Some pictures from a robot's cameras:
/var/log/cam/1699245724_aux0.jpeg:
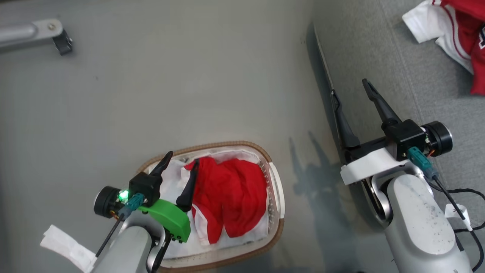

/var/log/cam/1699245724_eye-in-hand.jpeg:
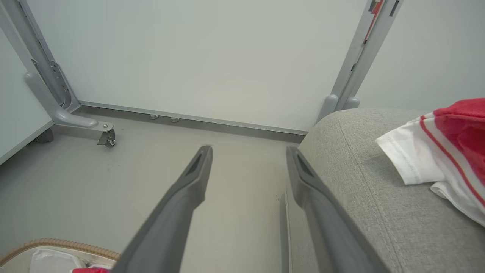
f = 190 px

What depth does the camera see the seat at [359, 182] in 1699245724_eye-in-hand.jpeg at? about 227 mm
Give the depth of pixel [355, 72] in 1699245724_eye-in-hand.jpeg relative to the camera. about 552 mm
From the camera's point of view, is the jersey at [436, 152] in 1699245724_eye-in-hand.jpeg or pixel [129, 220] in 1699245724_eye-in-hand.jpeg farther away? pixel [129, 220] in 1699245724_eye-in-hand.jpeg
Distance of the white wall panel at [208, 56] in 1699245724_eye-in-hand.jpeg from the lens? about 581 mm
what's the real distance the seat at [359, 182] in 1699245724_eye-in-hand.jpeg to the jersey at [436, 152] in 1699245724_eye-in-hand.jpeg about 81 mm
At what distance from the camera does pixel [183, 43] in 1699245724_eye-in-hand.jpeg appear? about 562 mm
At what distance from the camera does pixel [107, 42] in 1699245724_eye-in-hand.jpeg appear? about 588 mm
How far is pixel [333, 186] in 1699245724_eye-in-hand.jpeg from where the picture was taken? about 254 mm
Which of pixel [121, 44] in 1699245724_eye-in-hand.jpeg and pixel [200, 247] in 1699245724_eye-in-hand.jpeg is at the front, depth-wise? pixel [200, 247] in 1699245724_eye-in-hand.jpeg
